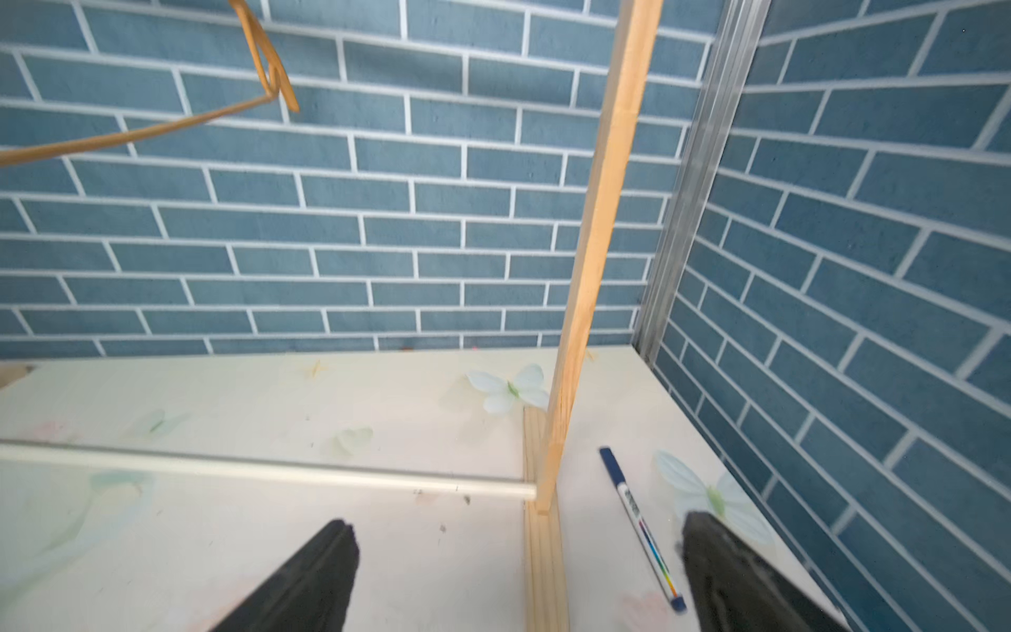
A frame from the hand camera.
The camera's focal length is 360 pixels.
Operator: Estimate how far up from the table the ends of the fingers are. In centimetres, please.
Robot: 20.1 cm.
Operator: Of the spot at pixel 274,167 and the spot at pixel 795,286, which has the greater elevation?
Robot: The spot at pixel 274,167.
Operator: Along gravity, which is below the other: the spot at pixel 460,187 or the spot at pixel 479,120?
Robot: The spot at pixel 460,187.
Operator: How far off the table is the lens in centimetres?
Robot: 29.2 cm.
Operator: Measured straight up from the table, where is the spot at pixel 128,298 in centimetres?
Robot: 5.8 cm.
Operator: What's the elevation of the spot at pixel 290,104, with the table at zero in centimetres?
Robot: 27.5 cm.
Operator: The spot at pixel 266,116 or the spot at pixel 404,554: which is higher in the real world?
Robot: The spot at pixel 266,116.
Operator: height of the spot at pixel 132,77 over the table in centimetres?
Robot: 28.4 cm.
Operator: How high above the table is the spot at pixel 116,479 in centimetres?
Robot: 0.0 cm.
